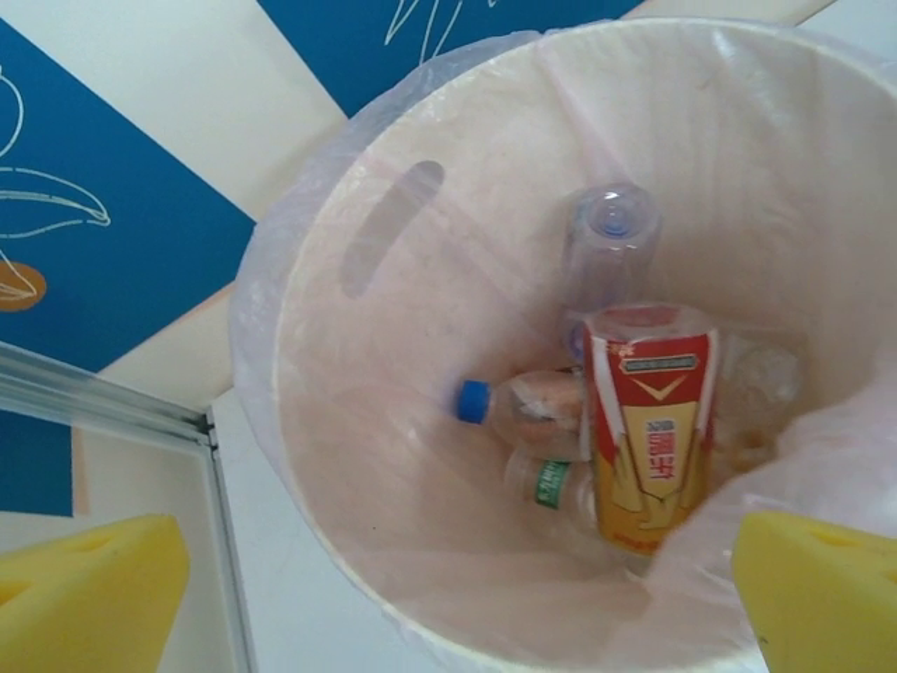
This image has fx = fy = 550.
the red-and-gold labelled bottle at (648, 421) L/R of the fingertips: right
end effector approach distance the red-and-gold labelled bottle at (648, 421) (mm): 178
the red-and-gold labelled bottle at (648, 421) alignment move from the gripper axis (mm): right: 104, then down: 97
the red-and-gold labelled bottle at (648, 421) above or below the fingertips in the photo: above
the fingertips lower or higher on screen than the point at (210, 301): lower
